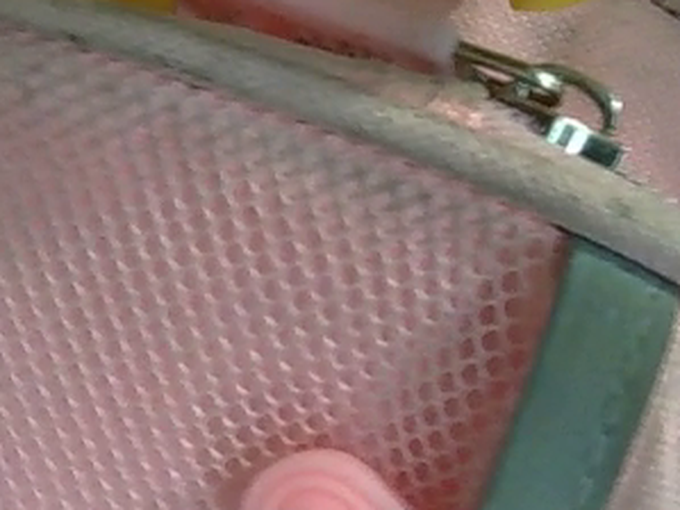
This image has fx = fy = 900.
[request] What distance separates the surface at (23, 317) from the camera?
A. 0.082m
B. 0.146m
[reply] A.
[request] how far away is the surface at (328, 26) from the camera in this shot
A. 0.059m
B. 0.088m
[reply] B.
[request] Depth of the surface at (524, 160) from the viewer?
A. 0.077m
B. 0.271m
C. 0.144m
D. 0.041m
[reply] A.
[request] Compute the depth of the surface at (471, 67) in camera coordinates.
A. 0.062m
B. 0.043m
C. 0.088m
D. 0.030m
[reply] C.
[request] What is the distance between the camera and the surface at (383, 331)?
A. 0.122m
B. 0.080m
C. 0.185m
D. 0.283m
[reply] B.
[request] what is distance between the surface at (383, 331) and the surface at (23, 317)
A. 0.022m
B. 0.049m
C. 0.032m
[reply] C.
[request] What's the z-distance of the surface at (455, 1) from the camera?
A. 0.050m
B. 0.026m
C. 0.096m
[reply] C.
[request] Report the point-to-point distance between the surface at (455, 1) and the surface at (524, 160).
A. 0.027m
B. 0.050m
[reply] A.
